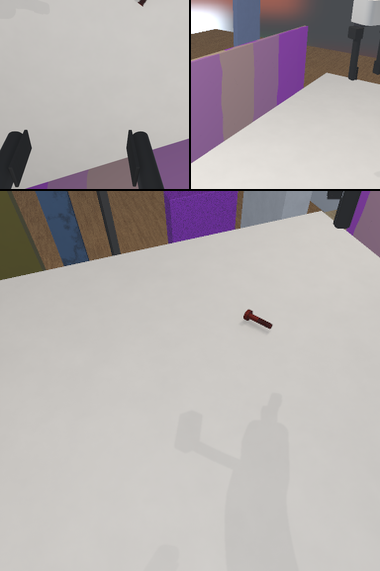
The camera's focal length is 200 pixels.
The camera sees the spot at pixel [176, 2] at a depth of 34 cm.
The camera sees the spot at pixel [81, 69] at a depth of 41 cm.
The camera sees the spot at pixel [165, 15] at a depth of 35 cm.
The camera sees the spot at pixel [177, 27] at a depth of 36 cm.
